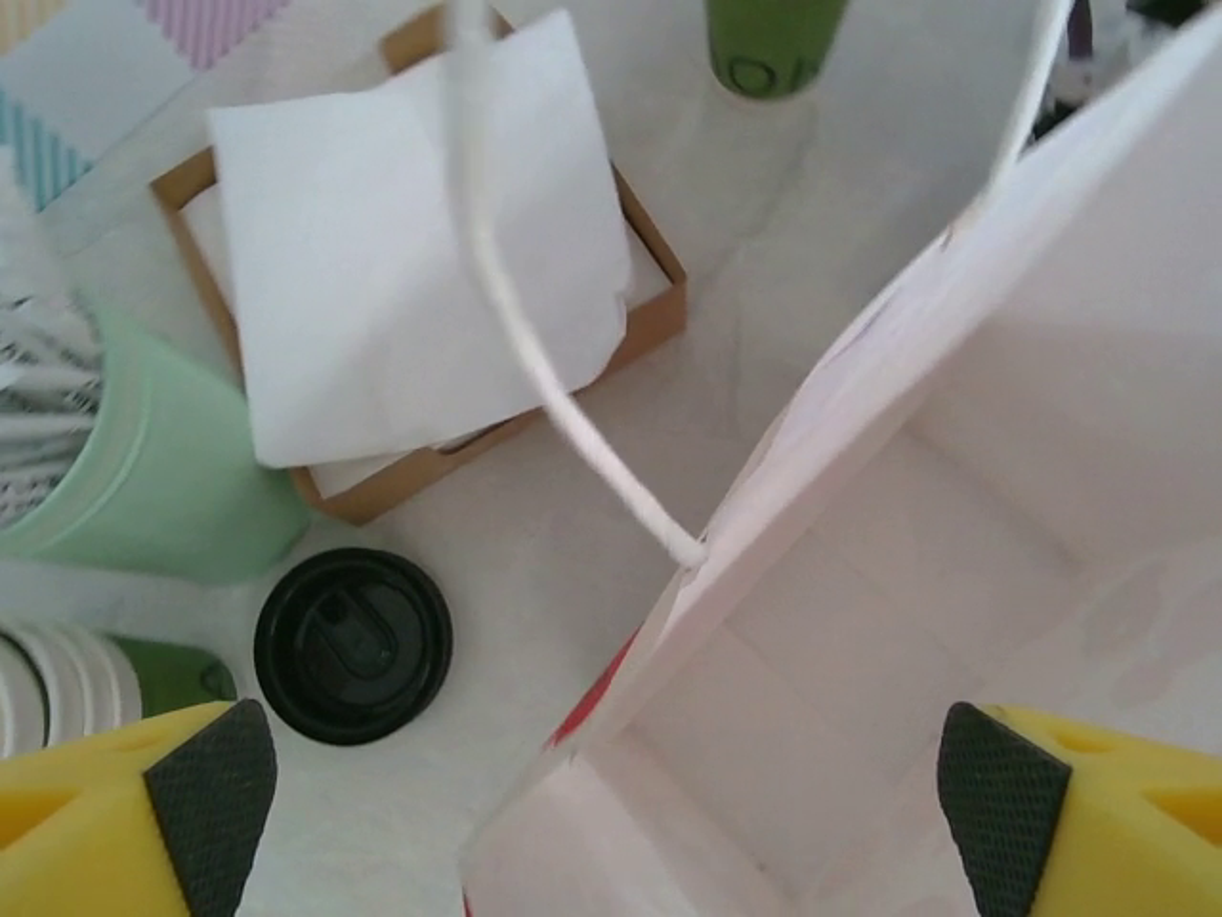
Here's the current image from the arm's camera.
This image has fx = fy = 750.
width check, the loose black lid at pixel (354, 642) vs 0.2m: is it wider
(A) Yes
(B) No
(B) No
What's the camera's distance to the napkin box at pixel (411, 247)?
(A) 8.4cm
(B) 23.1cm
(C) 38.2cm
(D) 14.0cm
(C) 38.2cm
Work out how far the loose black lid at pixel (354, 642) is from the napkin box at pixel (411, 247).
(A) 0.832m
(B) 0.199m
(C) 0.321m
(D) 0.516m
(B) 0.199m
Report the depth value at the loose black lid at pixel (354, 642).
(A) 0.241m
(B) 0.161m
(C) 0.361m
(C) 0.361m
